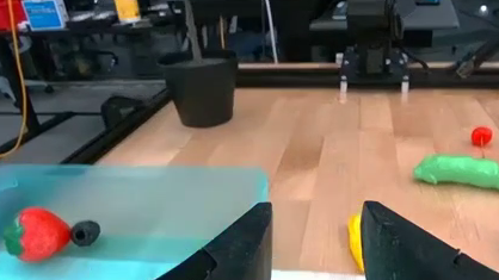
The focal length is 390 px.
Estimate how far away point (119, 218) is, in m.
0.36
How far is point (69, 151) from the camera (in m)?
2.55
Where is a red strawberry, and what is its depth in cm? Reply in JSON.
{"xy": [37, 236], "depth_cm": 31.2}
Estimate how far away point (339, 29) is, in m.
0.99
